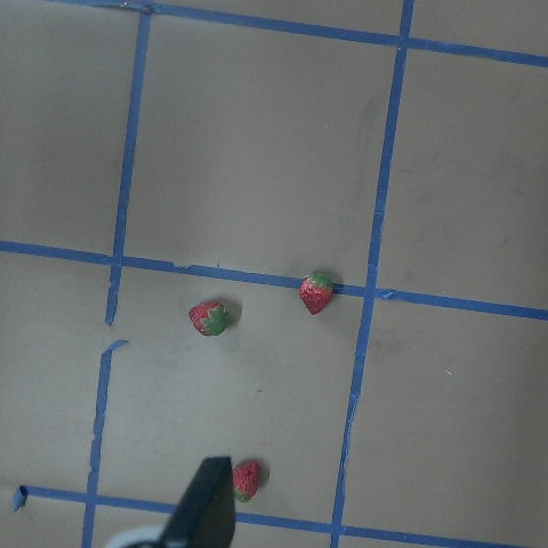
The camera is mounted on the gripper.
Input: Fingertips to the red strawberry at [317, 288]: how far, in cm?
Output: 32.9
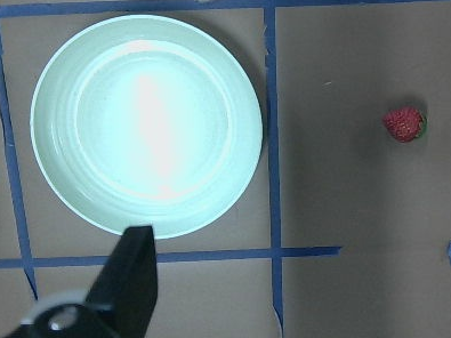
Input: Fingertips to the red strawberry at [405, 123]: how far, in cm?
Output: 31.2
